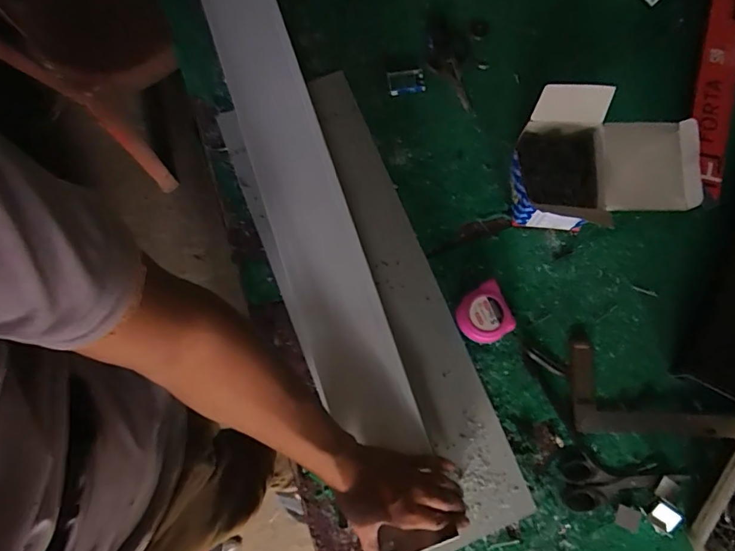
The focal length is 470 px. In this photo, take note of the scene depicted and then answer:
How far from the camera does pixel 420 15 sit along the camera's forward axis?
69.2 cm

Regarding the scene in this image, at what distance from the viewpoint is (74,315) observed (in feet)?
0.816

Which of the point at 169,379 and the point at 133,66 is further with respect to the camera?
the point at 133,66

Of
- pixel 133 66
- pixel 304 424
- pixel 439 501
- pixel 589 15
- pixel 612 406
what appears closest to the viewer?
pixel 304 424

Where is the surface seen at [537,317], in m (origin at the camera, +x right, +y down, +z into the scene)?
(0.227, 0.056, 0.607)

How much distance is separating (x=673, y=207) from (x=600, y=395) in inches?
9.78

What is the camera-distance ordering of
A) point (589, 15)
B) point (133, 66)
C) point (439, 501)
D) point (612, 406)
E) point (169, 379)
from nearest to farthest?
point (169, 379) → point (439, 501) → point (612, 406) → point (589, 15) → point (133, 66)

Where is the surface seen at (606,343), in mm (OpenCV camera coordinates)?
(314, 89, 591)

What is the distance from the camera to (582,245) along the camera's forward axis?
24.56 inches

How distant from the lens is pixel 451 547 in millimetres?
565

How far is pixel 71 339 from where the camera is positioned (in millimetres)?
259

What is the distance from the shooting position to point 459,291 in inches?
24.75

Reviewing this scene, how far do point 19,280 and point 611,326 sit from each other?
61.0 centimetres

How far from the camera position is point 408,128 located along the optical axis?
668 mm

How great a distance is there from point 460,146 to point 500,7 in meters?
0.238

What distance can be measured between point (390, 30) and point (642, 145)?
0.395 metres

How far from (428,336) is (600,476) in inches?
10.79

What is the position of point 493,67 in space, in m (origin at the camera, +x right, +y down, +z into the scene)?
(0.191, -0.314, 0.687)

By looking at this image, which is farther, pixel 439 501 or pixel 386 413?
pixel 386 413

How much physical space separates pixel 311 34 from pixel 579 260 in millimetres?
504

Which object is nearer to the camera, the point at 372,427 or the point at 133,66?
the point at 372,427

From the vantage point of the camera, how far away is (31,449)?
0.299 metres

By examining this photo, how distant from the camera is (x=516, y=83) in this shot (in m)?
0.681
